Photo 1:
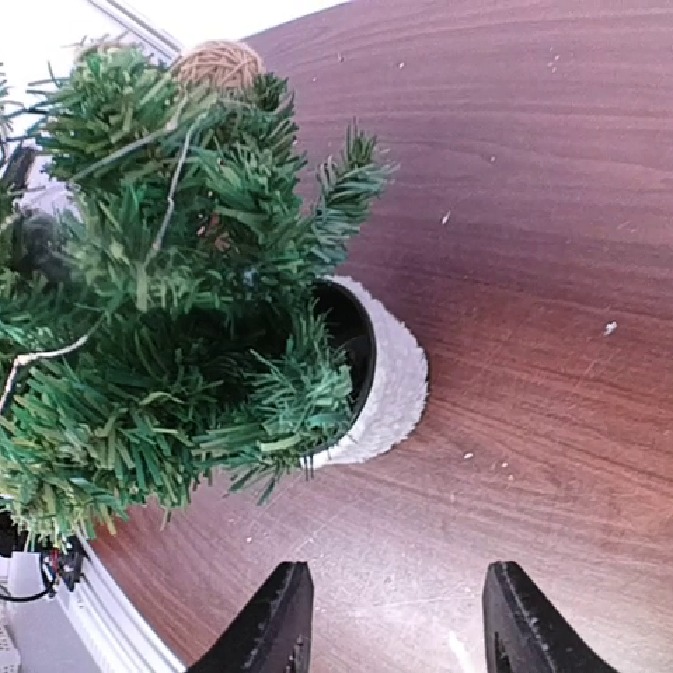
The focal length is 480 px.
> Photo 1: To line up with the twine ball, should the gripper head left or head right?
Left.
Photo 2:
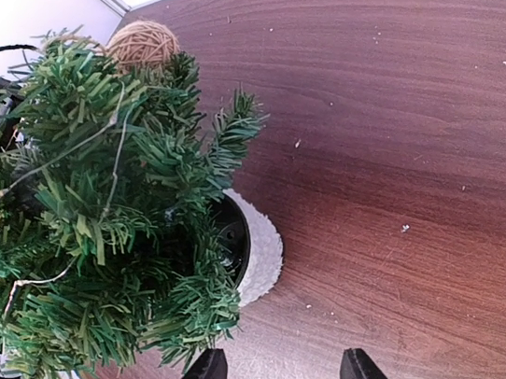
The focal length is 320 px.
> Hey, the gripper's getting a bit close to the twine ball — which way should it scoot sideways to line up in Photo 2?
Left.
